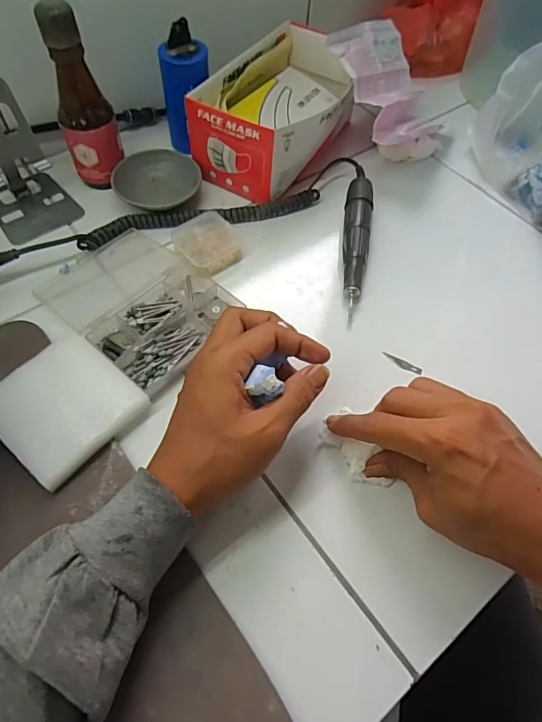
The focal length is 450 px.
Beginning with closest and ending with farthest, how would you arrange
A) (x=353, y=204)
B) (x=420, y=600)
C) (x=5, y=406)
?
1. (x=420, y=600)
2. (x=5, y=406)
3. (x=353, y=204)

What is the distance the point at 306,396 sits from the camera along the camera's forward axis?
306mm

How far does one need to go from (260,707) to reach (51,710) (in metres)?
0.12

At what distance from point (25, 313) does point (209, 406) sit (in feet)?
0.74

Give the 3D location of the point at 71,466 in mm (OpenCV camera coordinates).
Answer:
(-141, 74, 320)

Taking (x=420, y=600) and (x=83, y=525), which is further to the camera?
(x=420, y=600)

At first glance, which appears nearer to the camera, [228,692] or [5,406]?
[228,692]

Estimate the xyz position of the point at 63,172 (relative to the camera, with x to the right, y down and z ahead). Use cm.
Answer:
(-22.5, -20.5, 49.3)

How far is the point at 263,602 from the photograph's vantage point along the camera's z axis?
0.30 meters

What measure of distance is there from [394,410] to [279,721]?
0.647 ft

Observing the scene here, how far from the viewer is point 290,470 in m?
0.34

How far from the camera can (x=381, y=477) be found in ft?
1.11

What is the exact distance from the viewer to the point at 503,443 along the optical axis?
26.6cm

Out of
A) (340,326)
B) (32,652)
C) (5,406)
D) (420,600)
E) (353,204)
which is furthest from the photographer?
(353,204)

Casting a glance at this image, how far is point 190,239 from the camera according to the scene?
0.44m

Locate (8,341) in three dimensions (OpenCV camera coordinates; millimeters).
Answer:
(-219, -16, 380)

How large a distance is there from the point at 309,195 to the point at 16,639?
0.44m

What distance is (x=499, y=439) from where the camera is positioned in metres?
0.27

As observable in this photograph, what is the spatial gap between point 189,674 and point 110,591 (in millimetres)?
82

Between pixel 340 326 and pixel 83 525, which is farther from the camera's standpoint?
pixel 340 326

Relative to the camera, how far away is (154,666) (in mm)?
276

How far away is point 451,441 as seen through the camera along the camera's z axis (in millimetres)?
265

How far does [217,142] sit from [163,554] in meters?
0.38
